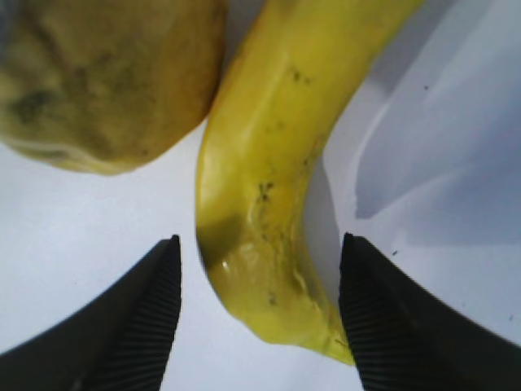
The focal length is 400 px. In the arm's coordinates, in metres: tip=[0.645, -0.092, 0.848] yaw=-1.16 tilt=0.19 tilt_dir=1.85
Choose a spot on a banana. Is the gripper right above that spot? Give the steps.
Banana: at (308, 52)
Where the gripper would land: (258, 264)
Error right in the picture ≈ 0.012 m
Error up in the picture ≈ 0.062 m
Picture right, in the arm's axes = (cos(yaw), sin(yaw)) = (cos(-1.16), sin(-1.16)) = (0.399, -0.917)
Picture up, in the arm's axes = (-sin(yaw), cos(yaw)) = (0.917, 0.399)
Move = error right × picture right + error up × picture up = 0.012 × (0.399, -0.917) + 0.062 × (0.917, 0.399) = (0.062, 0.014) m
New position = tip + move = (0.645, -0.092) + (0.062, 0.014) = (0.707, -0.078) m
Length of the move = √(0.062² + 0.014²) = 0.064 m
Lined up (within 0.02 m)? 0.064 ≥ 0.02, so no
